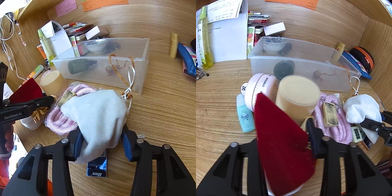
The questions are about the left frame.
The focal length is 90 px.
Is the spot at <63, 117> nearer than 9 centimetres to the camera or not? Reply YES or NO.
NO.
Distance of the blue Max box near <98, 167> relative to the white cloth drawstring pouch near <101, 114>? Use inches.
3.0 inches.
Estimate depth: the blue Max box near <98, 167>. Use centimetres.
10.0 centimetres.
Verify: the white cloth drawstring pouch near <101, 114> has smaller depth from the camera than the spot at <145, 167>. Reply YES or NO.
NO.
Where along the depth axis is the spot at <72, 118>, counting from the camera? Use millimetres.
118 millimetres.
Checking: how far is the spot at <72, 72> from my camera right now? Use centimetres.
24.4 centimetres.
